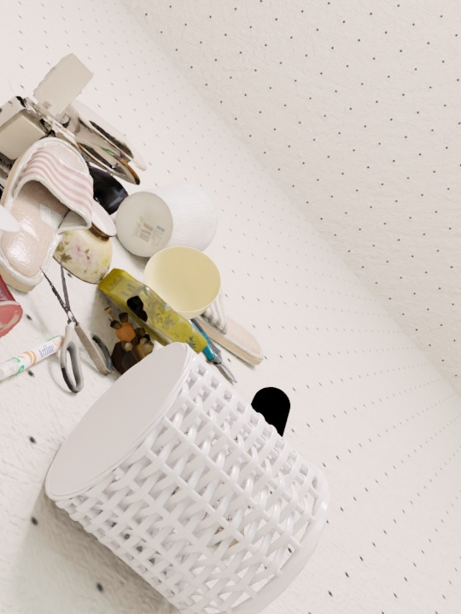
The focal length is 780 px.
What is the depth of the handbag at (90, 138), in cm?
129.1
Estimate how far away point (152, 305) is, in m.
1.006
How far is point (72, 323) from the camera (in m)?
0.893
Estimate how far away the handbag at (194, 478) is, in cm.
91.7
